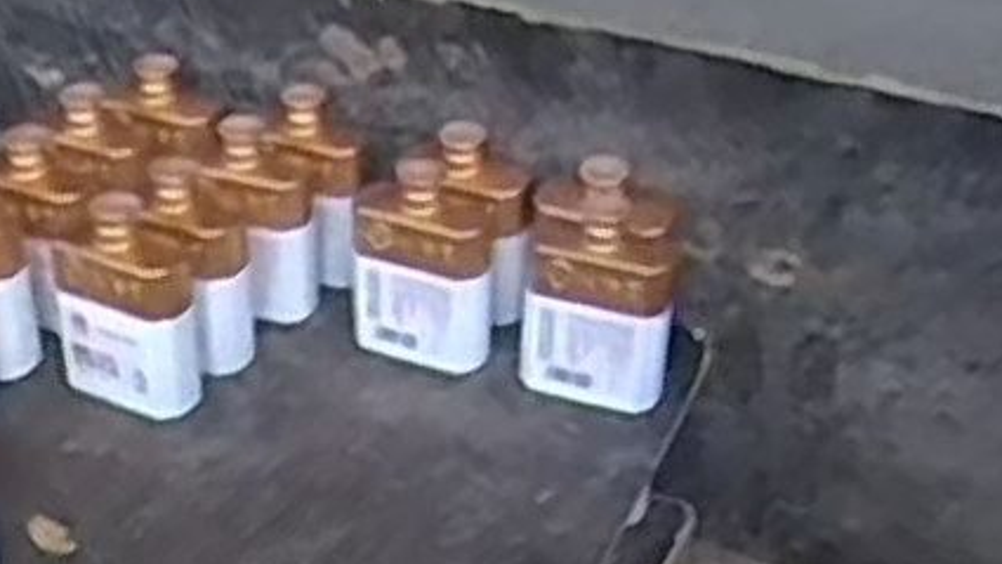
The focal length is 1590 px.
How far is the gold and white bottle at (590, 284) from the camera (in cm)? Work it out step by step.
Edge pixels: (615, 155), (588, 407)
Real span ~ 20.5 cm
Apparent span = sqrt((615 - 588)**2 + (407 - 155)**2) = 253 px
Depth = focal length * real span / apparent span = 1590 * 20.5 / 253 = 128.8 cm
